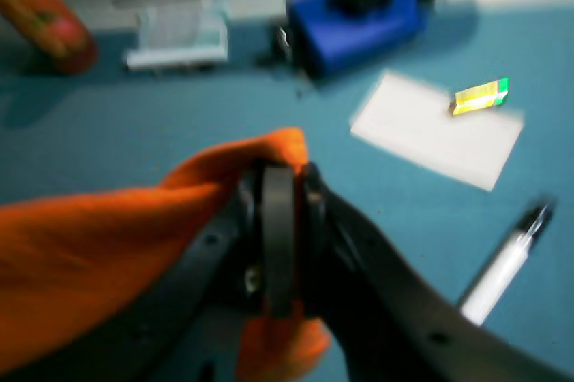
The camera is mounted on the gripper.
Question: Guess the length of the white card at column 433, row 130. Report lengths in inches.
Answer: roughly 5.5 inches

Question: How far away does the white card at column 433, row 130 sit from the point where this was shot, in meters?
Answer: roughly 0.347 meters

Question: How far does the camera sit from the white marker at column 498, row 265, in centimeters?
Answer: roughly 28.2 centimeters

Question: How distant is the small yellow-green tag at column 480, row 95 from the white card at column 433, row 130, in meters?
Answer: roughly 0.056 meters

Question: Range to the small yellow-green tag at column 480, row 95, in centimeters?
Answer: roughly 34.9 centimeters

